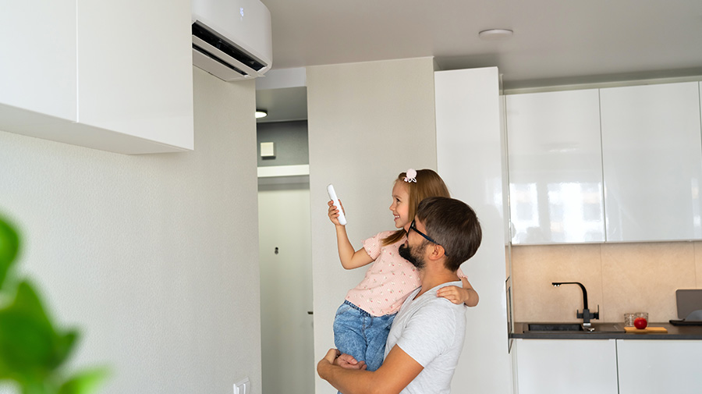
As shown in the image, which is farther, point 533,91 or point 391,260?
point 533,91

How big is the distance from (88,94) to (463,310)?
3.59 ft

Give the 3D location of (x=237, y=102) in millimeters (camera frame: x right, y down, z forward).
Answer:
(-497, -413, 2635)

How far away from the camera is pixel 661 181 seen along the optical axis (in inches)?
150

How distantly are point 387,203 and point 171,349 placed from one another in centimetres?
173

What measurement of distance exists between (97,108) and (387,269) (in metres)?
1.30

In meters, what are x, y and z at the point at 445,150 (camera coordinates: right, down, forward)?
(0.54, -0.26, 3.44)

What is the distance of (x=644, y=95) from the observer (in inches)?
151

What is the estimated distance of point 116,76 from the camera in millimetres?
1318

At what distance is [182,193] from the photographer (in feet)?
7.04

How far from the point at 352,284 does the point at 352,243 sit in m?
0.25

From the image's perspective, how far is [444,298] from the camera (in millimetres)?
1620

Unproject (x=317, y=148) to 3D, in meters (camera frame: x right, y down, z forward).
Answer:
(-0.20, -0.29, 3.58)

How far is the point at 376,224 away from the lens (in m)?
3.47

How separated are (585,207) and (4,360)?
4.03 metres

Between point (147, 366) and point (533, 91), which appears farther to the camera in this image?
point (533, 91)

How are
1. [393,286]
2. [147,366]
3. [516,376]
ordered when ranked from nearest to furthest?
[147,366]
[393,286]
[516,376]

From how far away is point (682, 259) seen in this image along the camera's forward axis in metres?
4.16

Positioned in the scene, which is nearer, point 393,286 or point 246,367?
point 393,286

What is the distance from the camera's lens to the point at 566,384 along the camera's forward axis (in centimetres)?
373

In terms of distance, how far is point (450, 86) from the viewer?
3.45 meters

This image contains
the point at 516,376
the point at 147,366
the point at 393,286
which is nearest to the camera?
the point at 147,366

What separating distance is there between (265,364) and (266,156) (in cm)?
165
